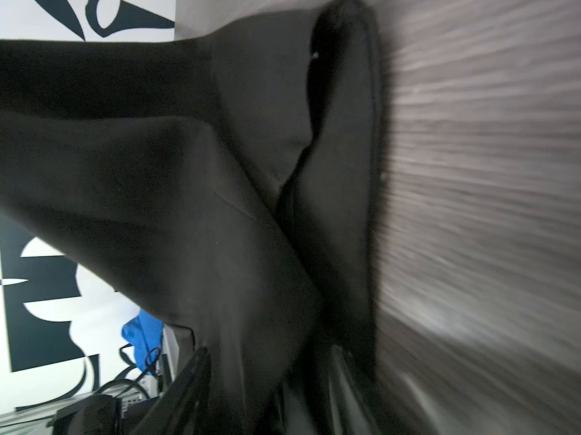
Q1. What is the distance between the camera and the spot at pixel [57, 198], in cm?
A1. Roughly 12.3 cm.

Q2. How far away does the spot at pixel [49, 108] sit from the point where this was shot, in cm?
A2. 13.4 cm or so.

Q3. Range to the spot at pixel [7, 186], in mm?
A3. It's roughly 115 mm from the lens.

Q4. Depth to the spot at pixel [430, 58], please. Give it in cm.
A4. Roughly 7.8 cm.

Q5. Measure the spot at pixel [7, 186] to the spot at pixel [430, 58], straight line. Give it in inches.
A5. Approximately 7.7 in.

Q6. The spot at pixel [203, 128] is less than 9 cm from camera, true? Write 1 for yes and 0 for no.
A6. 0

